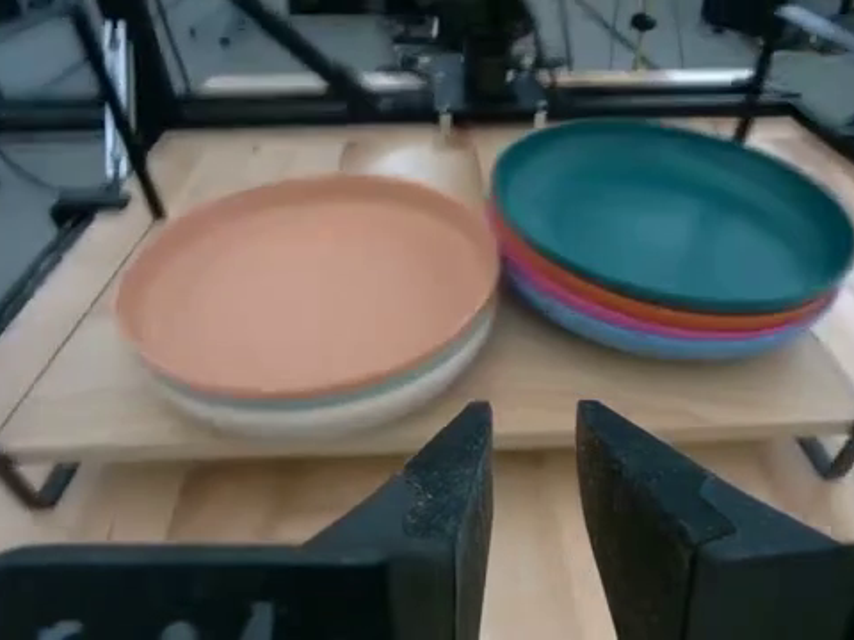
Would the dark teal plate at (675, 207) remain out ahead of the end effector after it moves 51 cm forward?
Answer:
No.
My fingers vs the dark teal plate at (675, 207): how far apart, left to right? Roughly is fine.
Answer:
Right 0.11 m.
